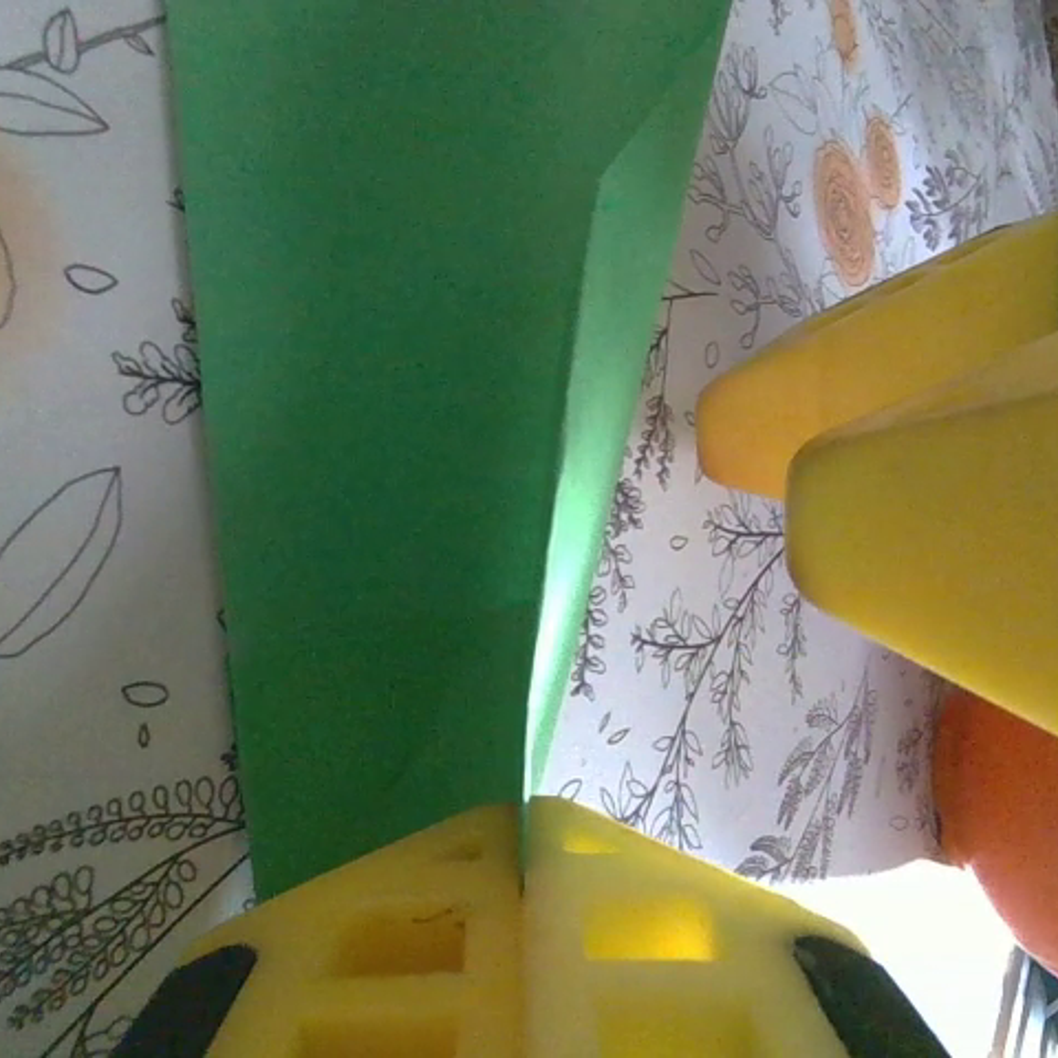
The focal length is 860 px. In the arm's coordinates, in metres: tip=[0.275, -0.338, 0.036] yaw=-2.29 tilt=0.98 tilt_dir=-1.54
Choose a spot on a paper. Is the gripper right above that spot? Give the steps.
Paper: at (393, 397)
Going straight down, the gripper lands at: (410, 824)
Offset right in the image ~ -0.009 m
Offset up in the image ~ 0.051 m
Image right, in the arm's axes = (cos(yaw), sin(yaw)) = (cos(-2.29), sin(-2.29)) = (-0.659, -0.752)
Image up, in the arm's axes = (-sin(yaw), cos(yaw)) = (0.752, -0.659)
Move = offset right * image right + offset up * image up = -0.009 * (-0.659, -0.752) + 0.051 * (0.752, -0.659) = (0.044, -0.027) m
Target = tip + move = (0.275, -0.338) + (0.044, -0.027) = (0.319, -0.365) m
Length of the move = sqrt(0.044**2 + (-0.027)**2) = 0.052 m
Lined up (within 0.02 m)? 0.052 >= 0.02, so no
